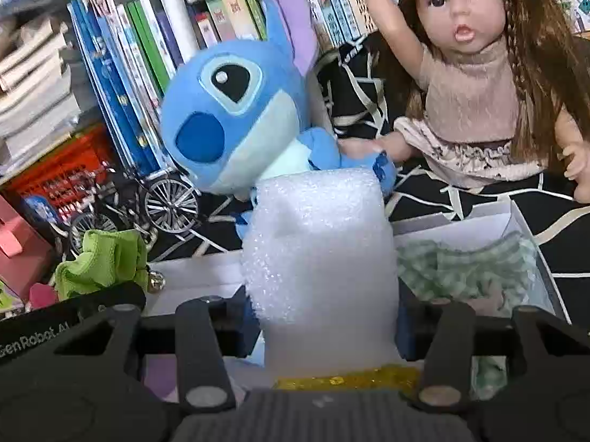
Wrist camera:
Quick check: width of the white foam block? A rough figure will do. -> 5 centimeters.
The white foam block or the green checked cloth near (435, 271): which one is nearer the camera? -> The white foam block.
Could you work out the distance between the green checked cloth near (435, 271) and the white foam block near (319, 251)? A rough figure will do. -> 8 centimeters.
